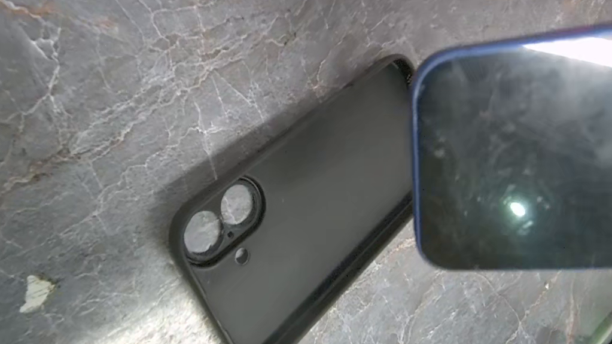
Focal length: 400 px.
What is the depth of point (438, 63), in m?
0.110
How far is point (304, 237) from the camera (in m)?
0.182
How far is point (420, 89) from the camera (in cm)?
11.3
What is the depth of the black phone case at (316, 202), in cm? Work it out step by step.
Actual span ≈ 7.5 cm
Opposite edges: (271, 141), (364, 267)
Apparent span = √((364 − 271)² + (267 − 141)²) = 157 px
Depth = focal length × actual span ÷ apparent span = 400 × 7.5 ÷ 157 = 19.1 cm
